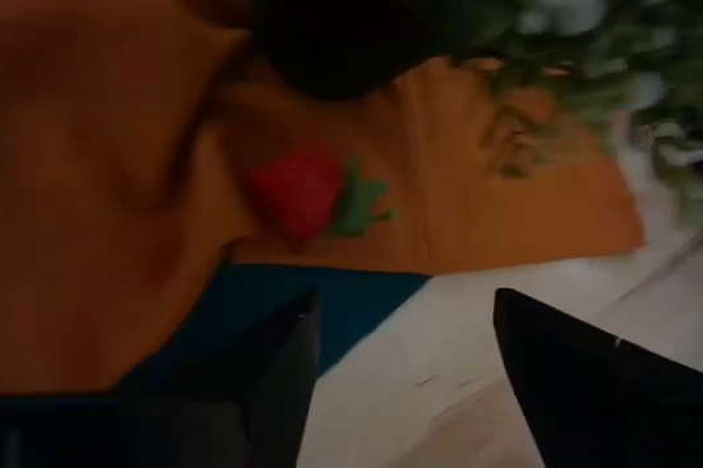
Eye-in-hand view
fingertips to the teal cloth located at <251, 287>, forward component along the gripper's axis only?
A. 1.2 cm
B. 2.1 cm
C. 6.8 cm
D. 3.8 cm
D. 3.8 cm
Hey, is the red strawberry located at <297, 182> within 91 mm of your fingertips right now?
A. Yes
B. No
A. Yes
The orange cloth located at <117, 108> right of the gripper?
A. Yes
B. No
B. No
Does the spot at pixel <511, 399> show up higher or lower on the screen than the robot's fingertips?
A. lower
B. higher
A. lower
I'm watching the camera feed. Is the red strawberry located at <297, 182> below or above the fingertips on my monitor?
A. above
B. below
A. above
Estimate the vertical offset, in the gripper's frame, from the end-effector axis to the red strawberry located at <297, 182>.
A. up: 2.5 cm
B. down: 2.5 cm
A. up: 2.5 cm
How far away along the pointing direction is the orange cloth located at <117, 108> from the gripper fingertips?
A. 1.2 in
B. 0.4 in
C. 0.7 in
A. 1.2 in
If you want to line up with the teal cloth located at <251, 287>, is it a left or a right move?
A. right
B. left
B. left
